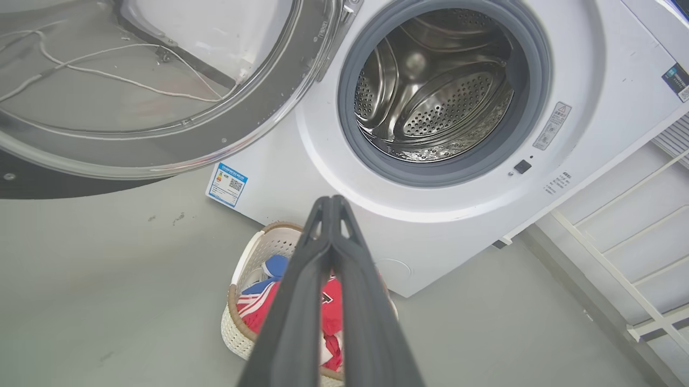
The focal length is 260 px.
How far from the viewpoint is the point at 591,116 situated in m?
0.403

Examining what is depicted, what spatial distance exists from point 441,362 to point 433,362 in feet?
0.093

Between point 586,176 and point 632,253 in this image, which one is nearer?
point 586,176

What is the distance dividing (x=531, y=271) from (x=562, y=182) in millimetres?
1157

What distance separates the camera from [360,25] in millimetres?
404

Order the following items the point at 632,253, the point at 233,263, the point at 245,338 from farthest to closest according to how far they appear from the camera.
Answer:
the point at 632,253, the point at 233,263, the point at 245,338

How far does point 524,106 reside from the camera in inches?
16.99

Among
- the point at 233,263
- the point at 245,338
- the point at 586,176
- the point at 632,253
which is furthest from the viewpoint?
the point at 632,253

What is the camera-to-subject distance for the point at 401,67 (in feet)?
2.527

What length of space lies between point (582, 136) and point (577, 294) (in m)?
1.590

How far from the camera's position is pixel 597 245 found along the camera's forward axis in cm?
166.4

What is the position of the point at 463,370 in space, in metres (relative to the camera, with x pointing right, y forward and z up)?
(0.332, 0.699, -0.503)

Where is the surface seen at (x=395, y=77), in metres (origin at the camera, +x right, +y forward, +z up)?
(0.163, 0.786, 0.327)

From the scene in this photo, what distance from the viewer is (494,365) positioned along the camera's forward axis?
2.526ft

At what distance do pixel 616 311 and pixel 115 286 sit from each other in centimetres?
257.4

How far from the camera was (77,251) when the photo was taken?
0.452 meters

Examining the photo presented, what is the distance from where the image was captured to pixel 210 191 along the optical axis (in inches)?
24.72

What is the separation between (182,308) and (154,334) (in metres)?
0.056

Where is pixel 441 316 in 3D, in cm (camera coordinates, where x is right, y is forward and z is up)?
(30.9, 80.5, -40.4)

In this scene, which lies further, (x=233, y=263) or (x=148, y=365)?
(x=233, y=263)

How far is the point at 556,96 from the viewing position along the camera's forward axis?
0.411 meters

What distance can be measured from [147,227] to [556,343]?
1468 millimetres
